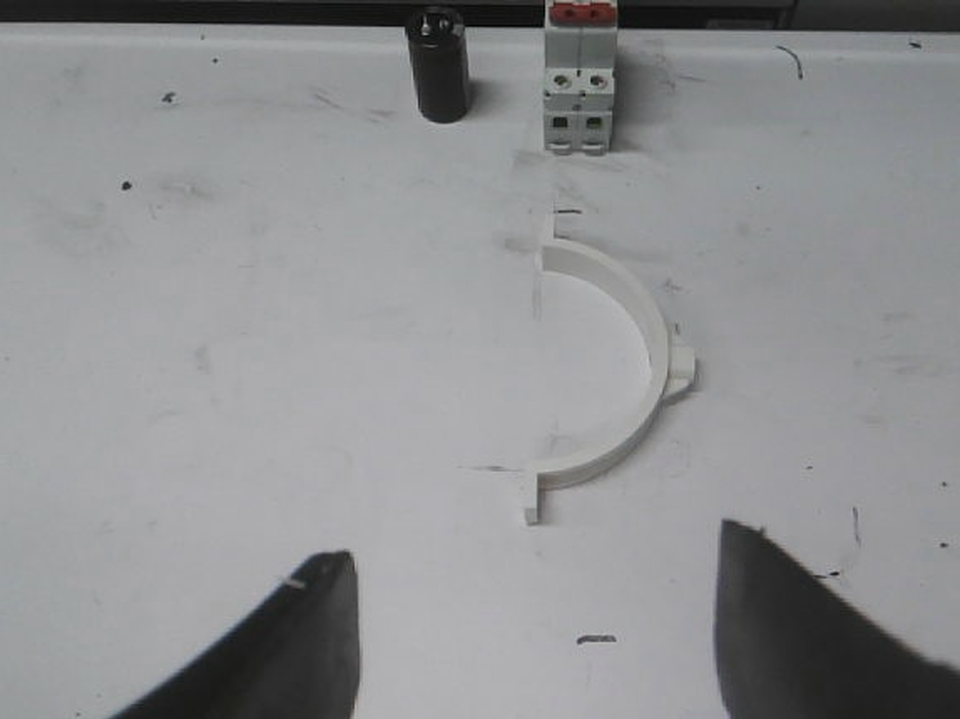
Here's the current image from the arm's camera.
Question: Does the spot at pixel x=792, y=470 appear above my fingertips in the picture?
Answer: Yes.

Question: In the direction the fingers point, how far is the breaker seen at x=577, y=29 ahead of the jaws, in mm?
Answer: Looks like 330 mm.

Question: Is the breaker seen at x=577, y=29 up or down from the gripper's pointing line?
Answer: Move the gripper up.

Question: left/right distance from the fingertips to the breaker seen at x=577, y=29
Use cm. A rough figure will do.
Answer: About 2 cm to the right, I think.

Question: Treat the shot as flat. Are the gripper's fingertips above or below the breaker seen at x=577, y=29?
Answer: In the shot, the gripper's fingertips are below the breaker seen at x=577, y=29.

